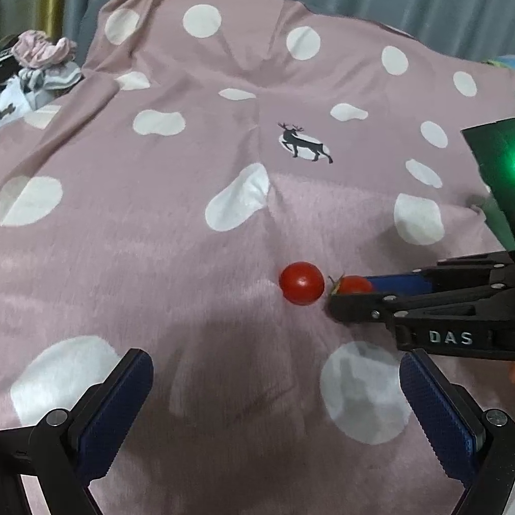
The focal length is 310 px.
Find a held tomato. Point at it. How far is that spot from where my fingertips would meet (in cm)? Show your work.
Where the fingertips would meet: at (276, 343), depth ≈ 13.1 cm
Held tomato: at (354, 285), depth ≈ 21.1 cm
Ahead = object depth - fingertip depth = 21.1 - 13.1 = 8.0 cm
Right of the fingertips ≈ 5.4 cm
Down from the fingertips ≈ -1.9 cm
Straight-line distance = √(ahead² + right² + down²) = √(8.0² + 5.4² + (-1.9)²) = 9.8 cm
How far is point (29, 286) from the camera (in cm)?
16.2
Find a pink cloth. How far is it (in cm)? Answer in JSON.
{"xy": [179, 245], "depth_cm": 22.3}
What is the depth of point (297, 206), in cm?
26.7
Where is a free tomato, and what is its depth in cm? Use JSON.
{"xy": [302, 283], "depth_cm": 20.2}
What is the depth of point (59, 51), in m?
0.38
